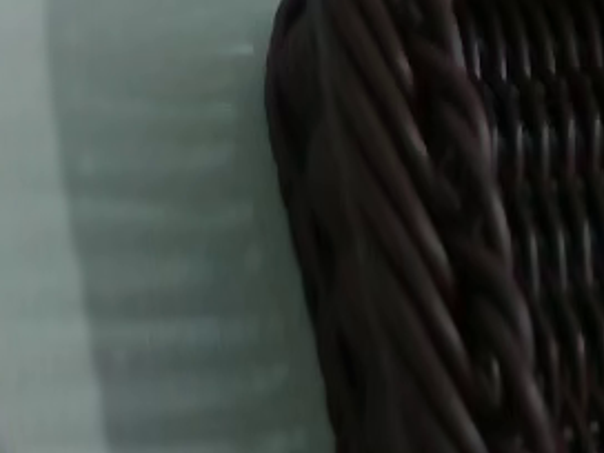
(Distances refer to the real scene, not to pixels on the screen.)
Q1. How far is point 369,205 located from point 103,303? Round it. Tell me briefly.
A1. 9 centimetres or so.

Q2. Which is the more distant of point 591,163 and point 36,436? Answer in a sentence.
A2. Point 591,163 is the farther one.

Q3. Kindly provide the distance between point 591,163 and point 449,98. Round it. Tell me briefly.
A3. Close to 12 centimetres.

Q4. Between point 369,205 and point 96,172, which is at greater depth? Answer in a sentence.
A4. I think point 96,172.

